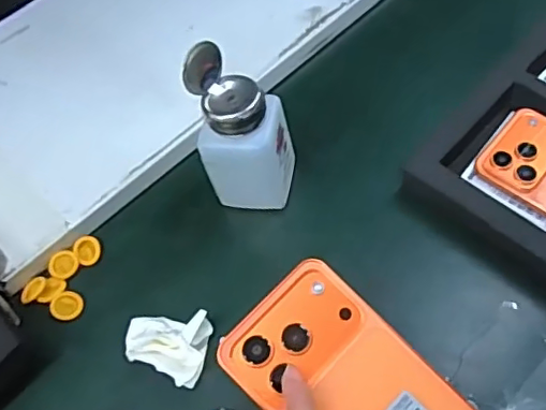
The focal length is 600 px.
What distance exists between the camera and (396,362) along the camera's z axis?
1.042 ft

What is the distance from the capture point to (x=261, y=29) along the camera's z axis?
0.536 meters

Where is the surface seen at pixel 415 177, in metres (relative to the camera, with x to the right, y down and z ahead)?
(0.106, -0.020, 0.426)

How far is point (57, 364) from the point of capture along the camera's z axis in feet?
1.404

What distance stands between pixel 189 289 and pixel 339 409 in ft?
0.567

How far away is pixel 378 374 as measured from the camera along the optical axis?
12.44 inches

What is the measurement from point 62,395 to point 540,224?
34.5 centimetres

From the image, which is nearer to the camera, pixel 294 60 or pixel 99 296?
pixel 99 296

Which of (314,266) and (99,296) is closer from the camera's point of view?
(314,266)

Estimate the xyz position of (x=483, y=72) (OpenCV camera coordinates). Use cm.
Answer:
(17.4, -10.9, 46.7)

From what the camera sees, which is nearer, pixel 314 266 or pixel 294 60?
pixel 314 266

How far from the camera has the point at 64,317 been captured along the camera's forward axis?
44.1 centimetres

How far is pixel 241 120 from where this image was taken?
1.281ft

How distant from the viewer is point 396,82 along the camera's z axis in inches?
19.16

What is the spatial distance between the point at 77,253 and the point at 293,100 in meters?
0.202

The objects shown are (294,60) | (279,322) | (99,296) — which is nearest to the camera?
(279,322)

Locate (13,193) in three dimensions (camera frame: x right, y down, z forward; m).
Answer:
(-0.191, -0.009, 0.482)

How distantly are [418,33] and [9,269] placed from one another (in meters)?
0.371

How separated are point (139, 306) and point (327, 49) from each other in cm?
25.9

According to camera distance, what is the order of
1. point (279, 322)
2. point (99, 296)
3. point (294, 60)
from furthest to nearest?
point (294, 60), point (99, 296), point (279, 322)

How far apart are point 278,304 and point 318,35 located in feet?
0.930

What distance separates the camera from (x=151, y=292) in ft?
1.467

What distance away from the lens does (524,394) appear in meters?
0.368
